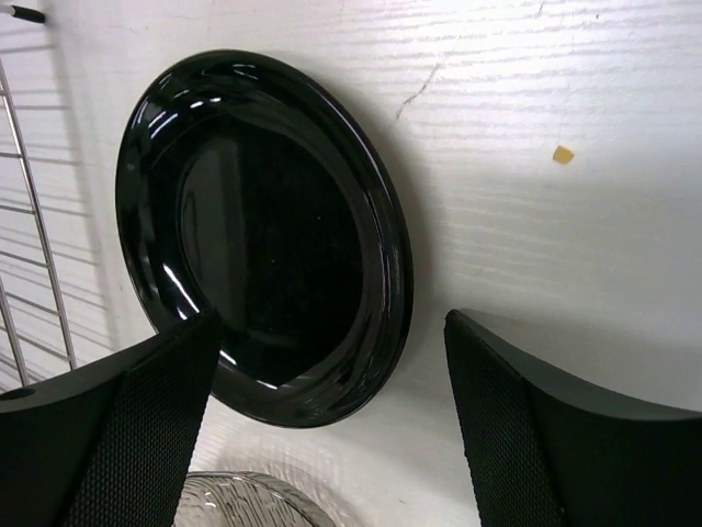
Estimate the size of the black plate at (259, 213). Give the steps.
Actual size: about 14.3 cm
Edge pixels: (193, 56), (334, 419)
Size in the image = sqrt((334 - 193)^2 + (419 - 56)^2) = 389 px
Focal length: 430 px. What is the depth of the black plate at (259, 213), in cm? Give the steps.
Distance from the camera = focal length * actual size / size in the image = 430 * 14.3 / 389 = 15.8 cm
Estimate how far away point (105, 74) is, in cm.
20.6
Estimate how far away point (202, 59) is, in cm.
14.6
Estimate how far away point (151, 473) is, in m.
0.095
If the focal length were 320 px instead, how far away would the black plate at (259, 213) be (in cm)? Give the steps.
Distance from the camera = focal length * actual size / size in the image = 320 * 14.3 / 389 = 11.8 cm
